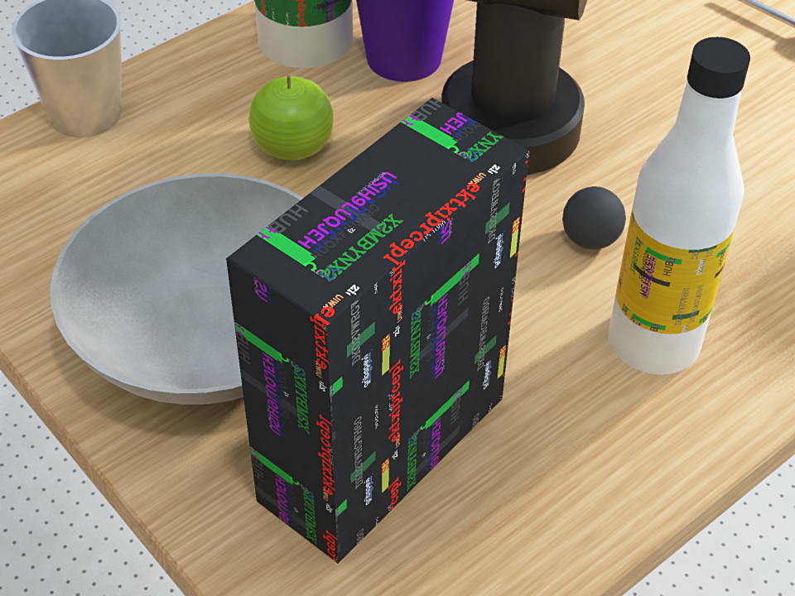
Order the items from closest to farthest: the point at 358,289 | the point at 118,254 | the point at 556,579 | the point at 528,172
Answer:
the point at 358,289 < the point at 556,579 < the point at 118,254 < the point at 528,172

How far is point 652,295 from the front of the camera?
81.1 centimetres

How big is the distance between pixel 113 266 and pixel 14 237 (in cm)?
9.6

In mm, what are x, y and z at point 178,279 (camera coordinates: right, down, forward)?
(-146, -12, 904)

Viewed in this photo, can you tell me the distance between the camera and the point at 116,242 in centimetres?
88.8

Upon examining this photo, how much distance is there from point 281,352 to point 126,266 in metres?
0.268

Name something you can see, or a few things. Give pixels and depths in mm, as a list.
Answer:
- box [378, 322]: 652 mm
- bowl [163, 285]: 900 mm

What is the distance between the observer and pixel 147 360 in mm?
859

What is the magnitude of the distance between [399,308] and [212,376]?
226mm

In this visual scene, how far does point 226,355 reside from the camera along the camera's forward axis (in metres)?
0.863

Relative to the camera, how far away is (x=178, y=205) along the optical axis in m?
0.904

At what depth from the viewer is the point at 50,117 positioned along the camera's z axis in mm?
998

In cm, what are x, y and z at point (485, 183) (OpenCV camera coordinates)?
(4.4, -5.7, 67.3)

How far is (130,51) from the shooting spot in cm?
237.5

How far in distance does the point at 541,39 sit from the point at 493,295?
24.4 cm

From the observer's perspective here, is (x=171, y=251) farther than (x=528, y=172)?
No

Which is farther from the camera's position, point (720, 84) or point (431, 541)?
point (431, 541)

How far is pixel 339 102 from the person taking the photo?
103.3 centimetres
